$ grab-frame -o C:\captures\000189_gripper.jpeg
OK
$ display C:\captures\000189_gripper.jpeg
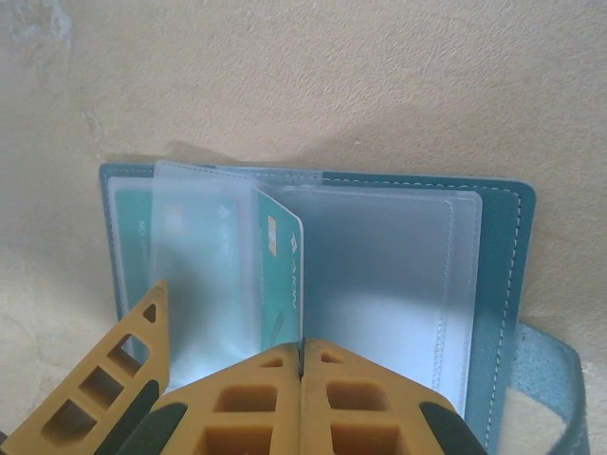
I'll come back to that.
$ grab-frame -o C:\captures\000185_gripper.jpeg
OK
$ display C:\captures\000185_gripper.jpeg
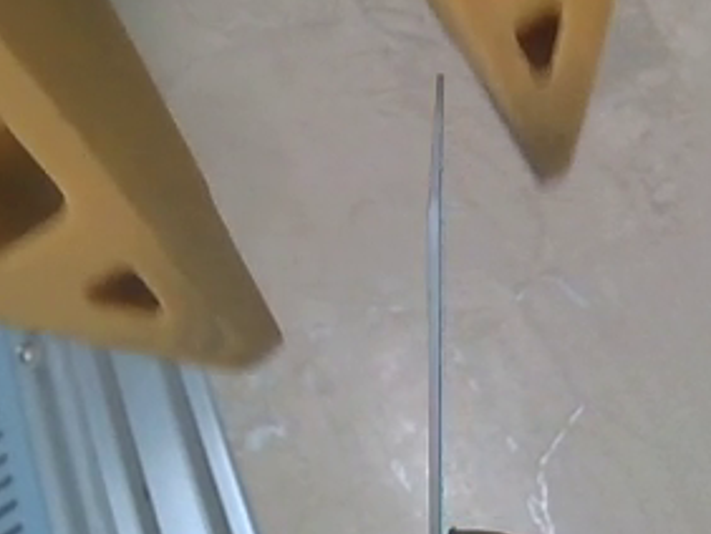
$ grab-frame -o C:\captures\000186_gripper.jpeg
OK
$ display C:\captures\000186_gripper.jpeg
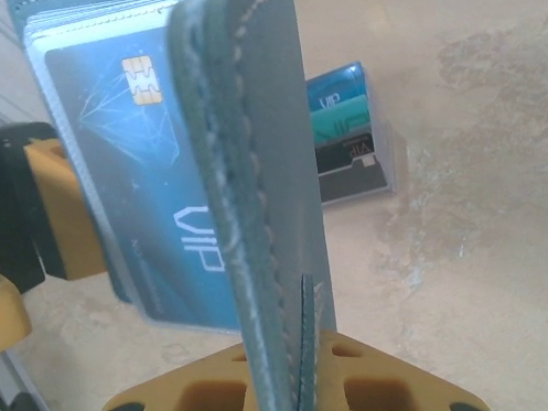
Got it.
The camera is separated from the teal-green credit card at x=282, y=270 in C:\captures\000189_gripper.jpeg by 0.12m.
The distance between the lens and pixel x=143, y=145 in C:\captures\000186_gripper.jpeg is 0.11m.
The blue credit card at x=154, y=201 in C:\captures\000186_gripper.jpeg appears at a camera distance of 0.12m.
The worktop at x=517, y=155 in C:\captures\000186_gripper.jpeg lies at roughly 0.36m from the camera.
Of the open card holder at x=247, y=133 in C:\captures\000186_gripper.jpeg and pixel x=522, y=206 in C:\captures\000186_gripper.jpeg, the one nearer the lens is the open card holder at x=247, y=133 in C:\captures\000186_gripper.jpeg.
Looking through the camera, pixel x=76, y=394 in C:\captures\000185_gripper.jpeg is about 0.43m away.
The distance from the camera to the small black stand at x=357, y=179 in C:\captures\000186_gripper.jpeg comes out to 0.41m.
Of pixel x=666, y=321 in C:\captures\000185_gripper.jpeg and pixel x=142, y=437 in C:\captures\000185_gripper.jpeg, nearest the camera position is pixel x=666, y=321 in C:\captures\000185_gripper.jpeg.
